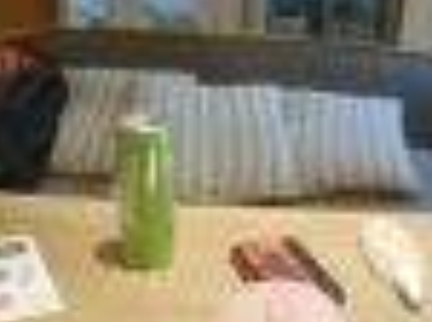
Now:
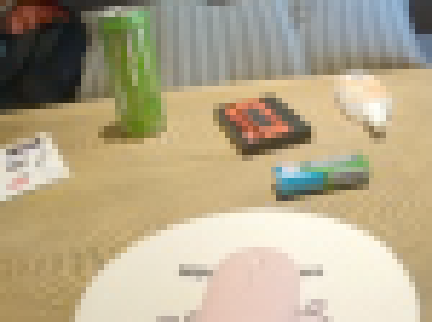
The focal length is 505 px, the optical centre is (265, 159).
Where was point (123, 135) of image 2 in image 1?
[125, 261]
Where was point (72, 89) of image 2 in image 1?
[44, 154]
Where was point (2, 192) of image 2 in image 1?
out of view
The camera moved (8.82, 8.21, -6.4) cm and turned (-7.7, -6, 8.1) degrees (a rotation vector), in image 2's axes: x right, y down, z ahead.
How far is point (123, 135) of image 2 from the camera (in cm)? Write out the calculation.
Same point in image 1: (125, 261)
Lens distortion: too large to triangulate
Depth by eye ≈ 59.5 cm
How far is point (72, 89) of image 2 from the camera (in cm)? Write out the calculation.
Same point in image 1: (44, 154)
Lens distortion: too large to triangulate
Depth by eye ≈ 133.4 cm
